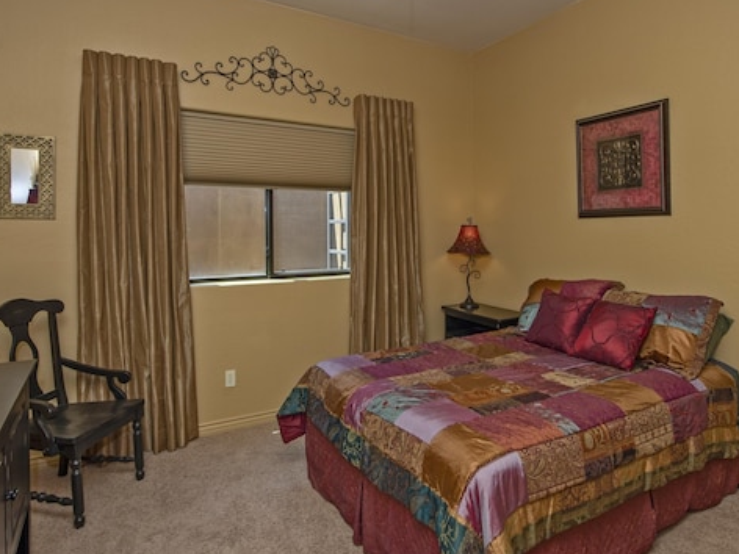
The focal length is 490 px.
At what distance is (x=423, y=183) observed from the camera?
4.29 m

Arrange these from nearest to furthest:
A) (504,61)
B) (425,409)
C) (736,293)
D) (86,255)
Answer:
(425,409)
(736,293)
(86,255)
(504,61)

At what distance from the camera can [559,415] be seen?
1.90 meters

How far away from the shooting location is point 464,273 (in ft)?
14.9

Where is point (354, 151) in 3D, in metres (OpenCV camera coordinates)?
(-0.11, -1.00, 3.91)

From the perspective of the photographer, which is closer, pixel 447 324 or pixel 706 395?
pixel 706 395

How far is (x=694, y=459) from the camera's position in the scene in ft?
7.07

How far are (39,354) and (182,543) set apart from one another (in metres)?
1.56

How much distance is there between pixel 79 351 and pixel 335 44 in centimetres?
281

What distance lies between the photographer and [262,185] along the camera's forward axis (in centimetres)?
368

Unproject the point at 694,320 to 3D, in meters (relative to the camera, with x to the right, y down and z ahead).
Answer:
(1.70, 0.22, 2.46)

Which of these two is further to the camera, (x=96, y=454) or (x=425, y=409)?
(x=96, y=454)

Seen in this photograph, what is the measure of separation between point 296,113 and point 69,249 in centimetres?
177

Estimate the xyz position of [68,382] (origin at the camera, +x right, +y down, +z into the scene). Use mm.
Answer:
(-1840, 648, 3175)

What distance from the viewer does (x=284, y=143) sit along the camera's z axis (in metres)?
3.72

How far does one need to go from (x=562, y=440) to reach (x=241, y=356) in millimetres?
2512

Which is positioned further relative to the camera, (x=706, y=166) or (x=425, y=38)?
(x=425, y=38)

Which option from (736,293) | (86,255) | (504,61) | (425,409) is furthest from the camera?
(504,61)

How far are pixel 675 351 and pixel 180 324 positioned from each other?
2963mm

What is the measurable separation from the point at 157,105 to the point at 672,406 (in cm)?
335

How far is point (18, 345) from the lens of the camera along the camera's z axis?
9.58ft

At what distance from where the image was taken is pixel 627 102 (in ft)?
10.1

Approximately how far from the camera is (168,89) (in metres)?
3.25
